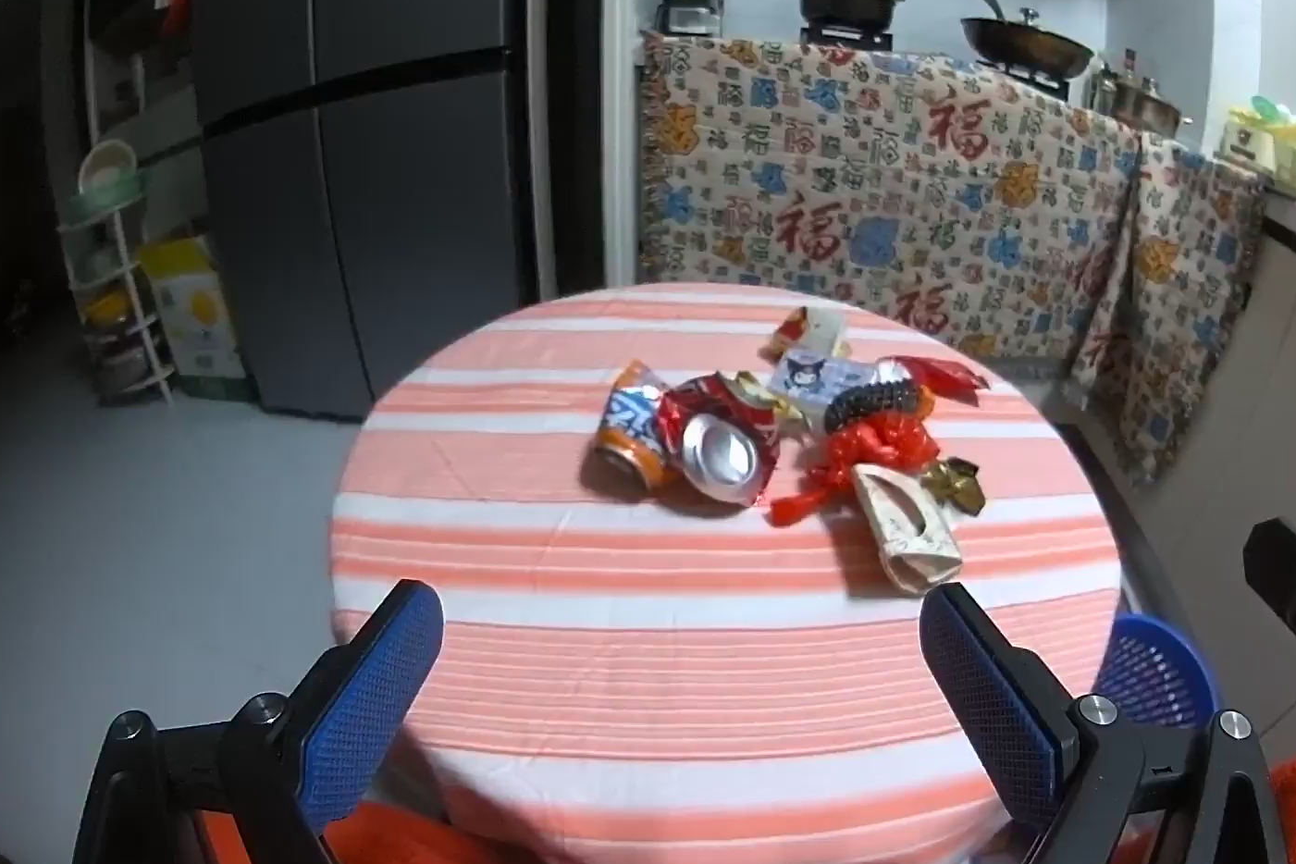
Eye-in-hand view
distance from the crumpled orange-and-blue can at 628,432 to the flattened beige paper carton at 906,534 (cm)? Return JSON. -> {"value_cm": 19.6}
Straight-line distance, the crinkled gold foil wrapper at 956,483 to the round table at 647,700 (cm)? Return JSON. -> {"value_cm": 28.0}
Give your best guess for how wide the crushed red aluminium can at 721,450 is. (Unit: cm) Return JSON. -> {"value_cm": 9.7}
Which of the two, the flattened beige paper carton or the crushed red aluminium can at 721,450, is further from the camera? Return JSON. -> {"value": "crushed red aluminium can"}
